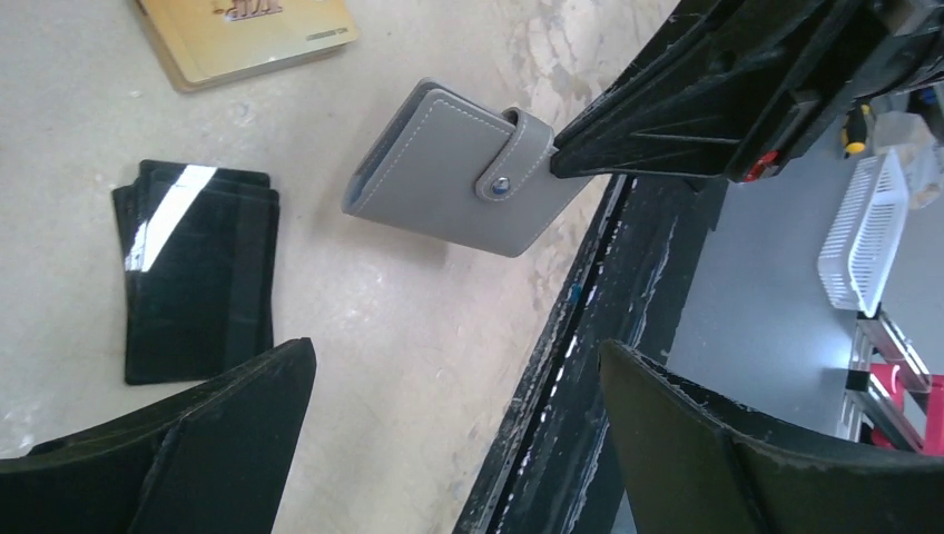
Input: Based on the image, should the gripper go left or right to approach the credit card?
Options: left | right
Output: left
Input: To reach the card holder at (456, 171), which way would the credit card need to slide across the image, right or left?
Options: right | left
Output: right
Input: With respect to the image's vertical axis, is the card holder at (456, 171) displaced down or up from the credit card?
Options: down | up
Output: down
